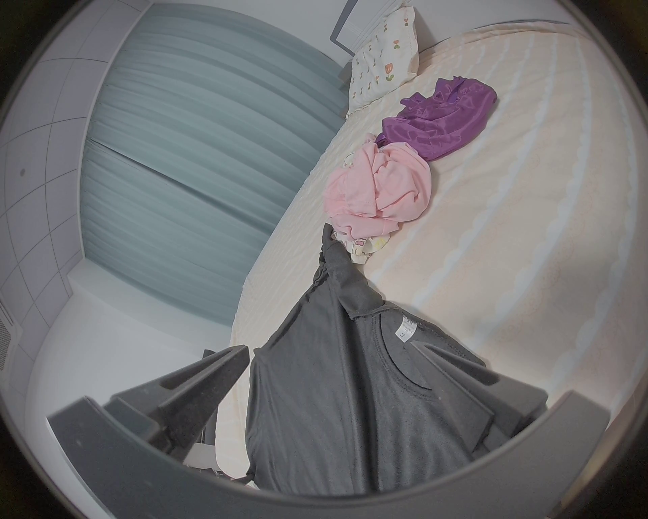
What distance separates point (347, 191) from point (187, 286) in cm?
241.3

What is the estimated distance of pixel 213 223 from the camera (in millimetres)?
1527

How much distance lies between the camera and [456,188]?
0.638ft

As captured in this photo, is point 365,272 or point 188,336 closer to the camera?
point 365,272

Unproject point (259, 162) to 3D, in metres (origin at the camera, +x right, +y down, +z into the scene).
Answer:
(-0.547, -0.823, 1.313)

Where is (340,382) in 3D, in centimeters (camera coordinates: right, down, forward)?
(2.5, 17.9, 22.3)

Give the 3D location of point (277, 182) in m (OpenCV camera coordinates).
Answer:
(-0.405, -0.685, 1.438)

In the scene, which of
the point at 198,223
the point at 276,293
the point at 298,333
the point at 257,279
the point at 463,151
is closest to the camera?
the point at 463,151

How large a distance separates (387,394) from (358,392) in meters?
0.04

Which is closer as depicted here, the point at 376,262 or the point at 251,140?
the point at 376,262

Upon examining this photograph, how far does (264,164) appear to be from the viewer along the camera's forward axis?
133.3 centimetres

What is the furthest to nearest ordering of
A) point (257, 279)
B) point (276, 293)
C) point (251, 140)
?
point (251, 140)
point (257, 279)
point (276, 293)

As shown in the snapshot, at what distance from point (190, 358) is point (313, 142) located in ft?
9.91

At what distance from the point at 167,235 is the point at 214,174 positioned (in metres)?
0.89

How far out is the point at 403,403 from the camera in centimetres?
14.3

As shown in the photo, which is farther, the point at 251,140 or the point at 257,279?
the point at 251,140

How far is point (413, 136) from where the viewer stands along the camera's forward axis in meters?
0.25

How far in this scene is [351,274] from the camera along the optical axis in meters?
0.27

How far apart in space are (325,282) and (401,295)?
185 millimetres

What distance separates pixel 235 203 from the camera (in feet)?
4.82

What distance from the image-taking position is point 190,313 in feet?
6.88

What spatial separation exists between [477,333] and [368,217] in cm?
20.9

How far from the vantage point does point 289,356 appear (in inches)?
14.25
